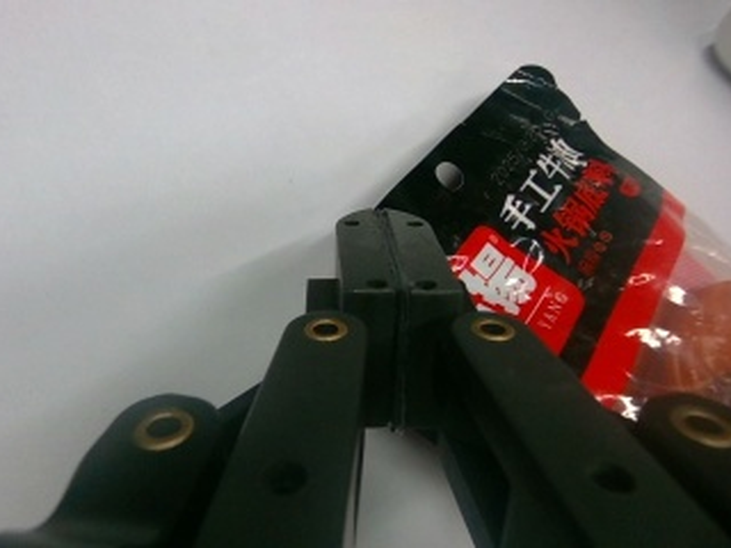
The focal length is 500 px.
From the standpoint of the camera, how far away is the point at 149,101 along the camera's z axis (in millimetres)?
127

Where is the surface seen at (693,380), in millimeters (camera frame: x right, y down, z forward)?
(70, 23, 108)

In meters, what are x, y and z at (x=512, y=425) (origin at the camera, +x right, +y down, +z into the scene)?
(0.017, 0.017, 0.057)

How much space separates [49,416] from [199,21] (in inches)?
4.63

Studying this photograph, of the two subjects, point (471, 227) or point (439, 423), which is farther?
point (471, 227)

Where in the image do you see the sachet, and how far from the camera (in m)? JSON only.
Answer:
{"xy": [649, 300], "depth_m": 0.118}

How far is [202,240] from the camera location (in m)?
0.112

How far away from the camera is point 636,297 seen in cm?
11.8

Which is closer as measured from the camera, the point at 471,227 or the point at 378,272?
the point at 378,272

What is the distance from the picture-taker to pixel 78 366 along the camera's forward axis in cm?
9.3

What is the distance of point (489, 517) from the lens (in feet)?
0.222

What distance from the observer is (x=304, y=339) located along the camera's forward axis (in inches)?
2.87

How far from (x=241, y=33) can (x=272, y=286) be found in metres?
0.086

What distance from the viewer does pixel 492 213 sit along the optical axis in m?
0.125

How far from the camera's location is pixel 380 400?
8.4cm

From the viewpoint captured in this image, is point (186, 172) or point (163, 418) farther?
point (186, 172)

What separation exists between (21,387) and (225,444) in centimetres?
5.6

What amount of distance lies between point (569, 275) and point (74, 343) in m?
0.110
